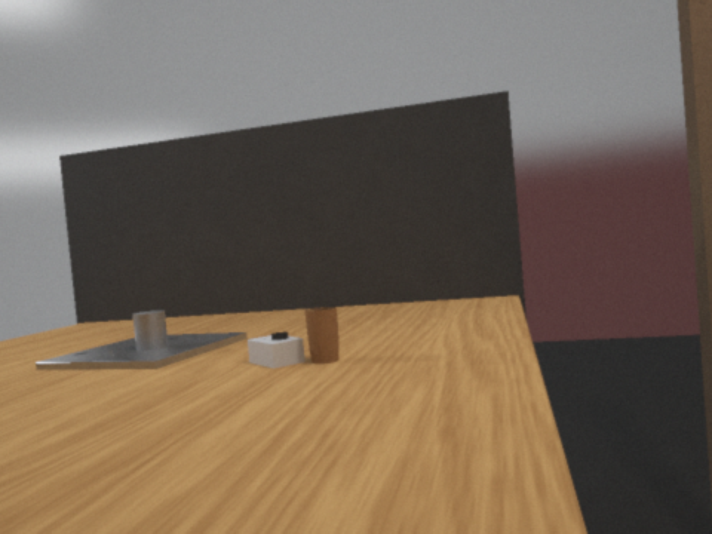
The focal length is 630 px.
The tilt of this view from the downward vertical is 88 deg.
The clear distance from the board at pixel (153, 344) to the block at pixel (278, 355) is 10.9 centimeters.
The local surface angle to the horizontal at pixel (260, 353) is 90 deg.
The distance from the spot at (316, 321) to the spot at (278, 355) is 5.8 centimeters.
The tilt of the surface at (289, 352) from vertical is 0 deg.
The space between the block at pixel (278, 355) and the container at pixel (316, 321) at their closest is 0.7 centimeters.
